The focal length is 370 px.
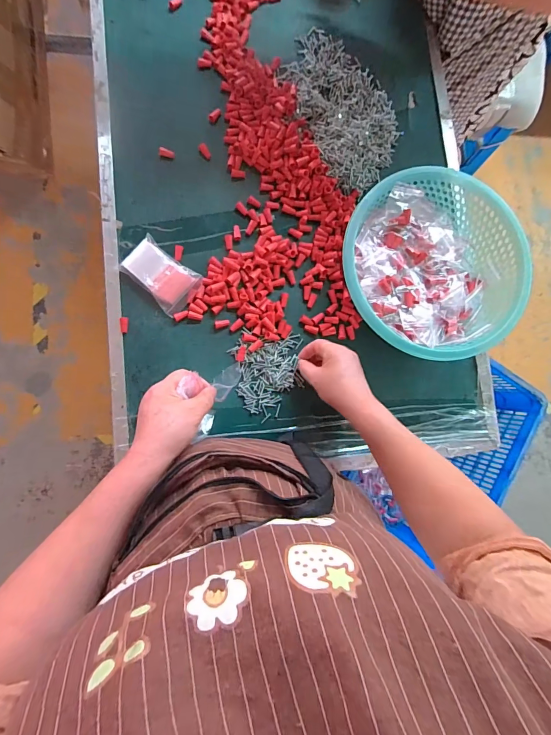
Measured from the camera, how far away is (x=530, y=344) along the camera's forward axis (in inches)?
60.25

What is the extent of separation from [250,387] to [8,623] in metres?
0.359

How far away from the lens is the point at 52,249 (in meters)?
1.240

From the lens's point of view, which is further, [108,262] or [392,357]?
[392,357]

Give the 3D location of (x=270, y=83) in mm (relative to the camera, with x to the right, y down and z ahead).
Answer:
(-9, -475, 583)

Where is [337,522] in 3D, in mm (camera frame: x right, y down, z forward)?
(45, 111, 276)

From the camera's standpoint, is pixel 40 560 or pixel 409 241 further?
pixel 409 241

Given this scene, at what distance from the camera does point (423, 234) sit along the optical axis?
0.541 m

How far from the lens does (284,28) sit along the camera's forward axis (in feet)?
1.961

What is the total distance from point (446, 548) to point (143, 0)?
906 millimetres

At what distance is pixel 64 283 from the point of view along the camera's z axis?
4.107 feet

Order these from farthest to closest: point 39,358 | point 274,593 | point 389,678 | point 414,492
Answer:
point 39,358 > point 414,492 > point 274,593 > point 389,678

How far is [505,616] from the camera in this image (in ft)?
0.874

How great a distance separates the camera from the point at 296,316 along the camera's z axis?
0.583m

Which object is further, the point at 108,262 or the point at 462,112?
the point at 462,112

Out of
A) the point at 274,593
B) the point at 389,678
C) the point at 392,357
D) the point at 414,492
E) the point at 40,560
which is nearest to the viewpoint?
the point at 389,678

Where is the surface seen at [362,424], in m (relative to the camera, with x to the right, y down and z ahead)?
(0.107, 0.069, 0.463)

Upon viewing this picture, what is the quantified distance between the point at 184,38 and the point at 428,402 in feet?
2.383

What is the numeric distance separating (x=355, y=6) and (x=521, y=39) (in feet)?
1.013

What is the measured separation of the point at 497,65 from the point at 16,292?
1.440 m

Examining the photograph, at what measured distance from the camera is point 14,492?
1.177m

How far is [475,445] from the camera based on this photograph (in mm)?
619
